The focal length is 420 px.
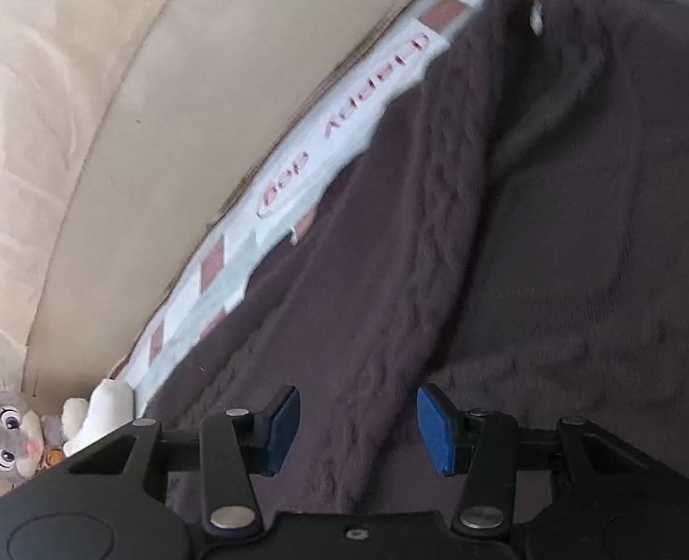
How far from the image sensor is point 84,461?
69 mm

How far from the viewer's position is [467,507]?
0.190 feet

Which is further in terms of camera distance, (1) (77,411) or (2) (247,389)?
(1) (77,411)

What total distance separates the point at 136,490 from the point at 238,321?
0.315 meters

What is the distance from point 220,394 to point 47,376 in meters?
0.648

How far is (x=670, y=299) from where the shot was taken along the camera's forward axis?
13.4 centimetres

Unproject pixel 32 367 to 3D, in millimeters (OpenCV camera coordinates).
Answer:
(-658, 173, 712)

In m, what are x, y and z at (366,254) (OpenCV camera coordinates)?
(0.014, -0.016, 0.274)

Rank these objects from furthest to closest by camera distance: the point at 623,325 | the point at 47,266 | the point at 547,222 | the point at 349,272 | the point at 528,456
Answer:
the point at 47,266, the point at 349,272, the point at 547,222, the point at 623,325, the point at 528,456

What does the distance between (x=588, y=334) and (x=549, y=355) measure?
0.019m

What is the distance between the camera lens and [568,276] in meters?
0.169

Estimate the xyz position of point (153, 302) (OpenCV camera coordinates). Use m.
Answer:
(-0.319, 0.034, 0.667)

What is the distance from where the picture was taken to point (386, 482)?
21.0 centimetres

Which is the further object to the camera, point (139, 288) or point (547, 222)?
point (139, 288)

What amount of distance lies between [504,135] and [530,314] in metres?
0.101

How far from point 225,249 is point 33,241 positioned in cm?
32.0

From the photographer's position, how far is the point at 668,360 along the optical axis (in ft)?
0.408

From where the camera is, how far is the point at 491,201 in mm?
213

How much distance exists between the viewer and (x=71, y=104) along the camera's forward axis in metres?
0.398

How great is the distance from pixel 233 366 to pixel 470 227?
0.813ft

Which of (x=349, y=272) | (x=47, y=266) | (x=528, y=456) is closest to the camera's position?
(x=528, y=456)

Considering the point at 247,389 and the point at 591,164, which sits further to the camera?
the point at 247,389

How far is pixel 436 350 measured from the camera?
8.36 inches
